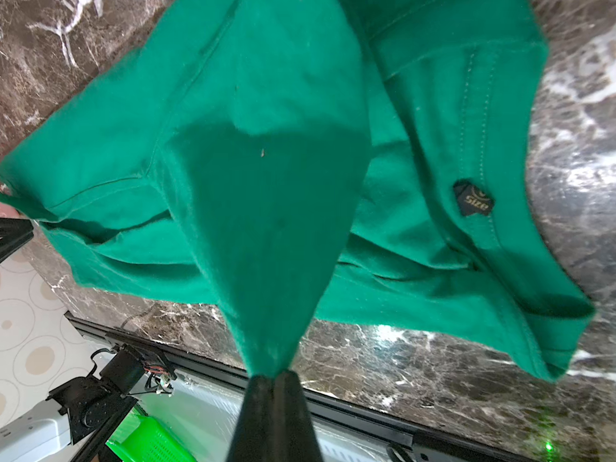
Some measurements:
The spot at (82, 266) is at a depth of 46 cm.
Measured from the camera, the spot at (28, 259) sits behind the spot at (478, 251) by 44 cm.
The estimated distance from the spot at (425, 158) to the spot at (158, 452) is 102 cm.
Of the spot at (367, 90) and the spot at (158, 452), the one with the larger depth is the spot at (158, 452).
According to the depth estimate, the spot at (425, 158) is 16 cm from the camera.
